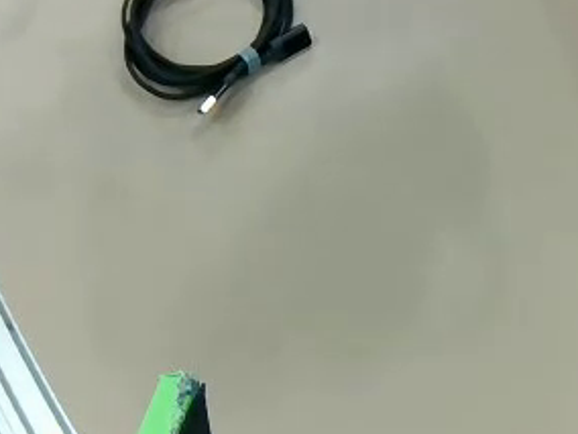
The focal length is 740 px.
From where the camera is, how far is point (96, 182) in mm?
514

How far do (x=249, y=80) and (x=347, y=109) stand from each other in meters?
0.076

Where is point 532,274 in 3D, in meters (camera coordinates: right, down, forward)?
(0.152, 0.036, 0.446)

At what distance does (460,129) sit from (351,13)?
13.1 centimetres

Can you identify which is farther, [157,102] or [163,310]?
[157,102]

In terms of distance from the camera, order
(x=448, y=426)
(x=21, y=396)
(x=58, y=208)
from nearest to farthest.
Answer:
(x=448, y=426)
(x=58, y=208)
(x=21, y=396)

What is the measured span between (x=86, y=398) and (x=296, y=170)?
8.03 inches

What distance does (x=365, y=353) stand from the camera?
440 mm

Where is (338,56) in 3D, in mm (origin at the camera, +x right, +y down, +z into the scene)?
(35, -118, 533)

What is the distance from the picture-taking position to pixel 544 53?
0.512 metres

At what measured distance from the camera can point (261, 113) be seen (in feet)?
1.705

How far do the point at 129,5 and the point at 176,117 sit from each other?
0.114 m

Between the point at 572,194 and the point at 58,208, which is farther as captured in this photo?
the point at 58,208

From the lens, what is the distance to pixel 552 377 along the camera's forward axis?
1.370 feet

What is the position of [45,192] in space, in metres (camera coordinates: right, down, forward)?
(-0.177, -0.017, 0.517)

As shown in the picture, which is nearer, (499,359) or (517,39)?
(499,359)

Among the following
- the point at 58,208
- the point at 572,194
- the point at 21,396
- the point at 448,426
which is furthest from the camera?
the point at 21,396

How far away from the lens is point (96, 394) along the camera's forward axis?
17.75 inches

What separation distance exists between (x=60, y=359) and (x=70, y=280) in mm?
55

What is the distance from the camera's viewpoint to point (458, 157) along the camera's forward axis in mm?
485

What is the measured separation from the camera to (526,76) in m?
0.506

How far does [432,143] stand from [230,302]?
172mm

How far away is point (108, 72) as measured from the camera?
554mm
